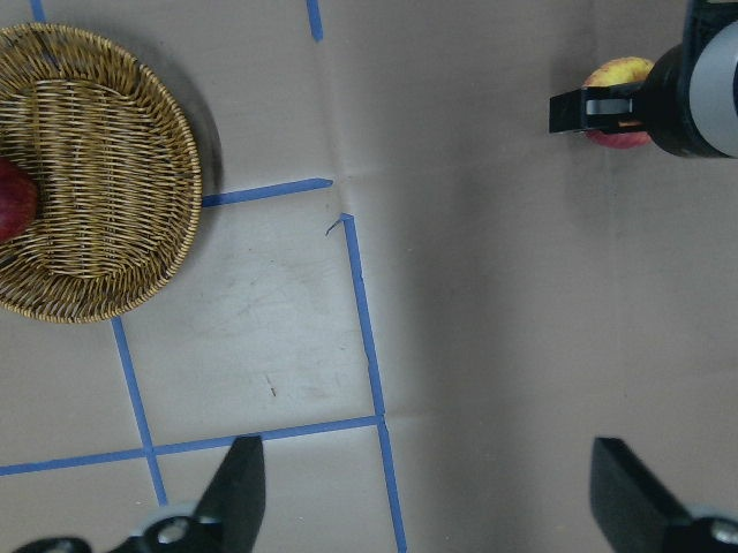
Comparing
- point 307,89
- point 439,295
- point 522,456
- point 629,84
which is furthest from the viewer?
point 522,456

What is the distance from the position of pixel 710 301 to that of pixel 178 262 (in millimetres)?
491

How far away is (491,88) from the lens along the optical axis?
46.6cm

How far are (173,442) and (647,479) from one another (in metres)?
0.519

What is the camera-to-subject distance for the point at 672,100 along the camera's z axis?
11.45 inches

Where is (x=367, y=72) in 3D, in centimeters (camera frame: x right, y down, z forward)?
(-1.0, -17.6, 46.4)

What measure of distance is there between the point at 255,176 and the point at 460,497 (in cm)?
37.8

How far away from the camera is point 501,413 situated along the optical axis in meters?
0.533

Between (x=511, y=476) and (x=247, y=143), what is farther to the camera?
(x=511, y=476)

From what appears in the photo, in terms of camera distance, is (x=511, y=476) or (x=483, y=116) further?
(x=511, y=476)

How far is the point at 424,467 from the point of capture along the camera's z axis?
0.546 meters

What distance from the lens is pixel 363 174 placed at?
0.484m

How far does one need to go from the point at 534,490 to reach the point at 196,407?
0.352 m

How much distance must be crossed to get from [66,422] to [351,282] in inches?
12.70

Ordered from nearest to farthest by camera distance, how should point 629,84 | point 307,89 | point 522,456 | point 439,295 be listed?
point 629,84
point 307,89
point 439,295
point 522,456

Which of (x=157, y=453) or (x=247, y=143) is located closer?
(x=247, y=143)

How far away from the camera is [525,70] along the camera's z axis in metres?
0.463

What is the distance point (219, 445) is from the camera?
54.4 cm

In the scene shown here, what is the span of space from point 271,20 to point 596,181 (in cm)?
31.7

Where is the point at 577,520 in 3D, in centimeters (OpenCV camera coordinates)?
(20.6, 25.4, 55.8)

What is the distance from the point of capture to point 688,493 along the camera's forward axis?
1.808 ft

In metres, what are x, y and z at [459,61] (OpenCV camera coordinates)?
(0.069, -0.184, 0.462)

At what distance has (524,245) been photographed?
1.628 feet
